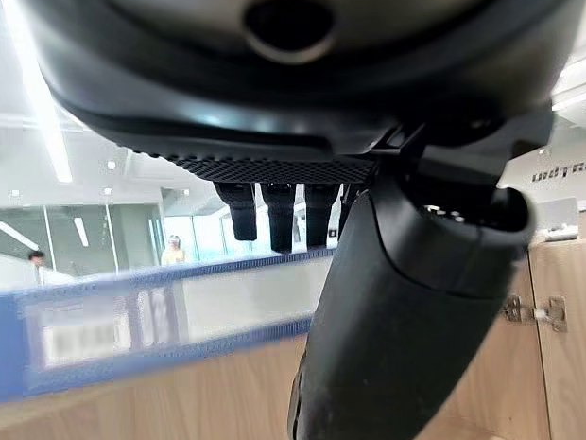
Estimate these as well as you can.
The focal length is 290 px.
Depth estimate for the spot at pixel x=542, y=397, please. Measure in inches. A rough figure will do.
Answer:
Depth: 17 inches.
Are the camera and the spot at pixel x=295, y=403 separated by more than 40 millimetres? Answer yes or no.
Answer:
yes
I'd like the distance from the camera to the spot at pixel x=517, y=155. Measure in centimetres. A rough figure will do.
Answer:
Maybe 5 centimetres.
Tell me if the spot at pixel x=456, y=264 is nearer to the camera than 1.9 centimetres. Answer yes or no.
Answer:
no
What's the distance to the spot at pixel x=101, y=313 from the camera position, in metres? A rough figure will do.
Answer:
0.14 metres from the camera.
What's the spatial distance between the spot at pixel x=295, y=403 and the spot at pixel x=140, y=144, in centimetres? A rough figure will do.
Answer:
8 centimetres
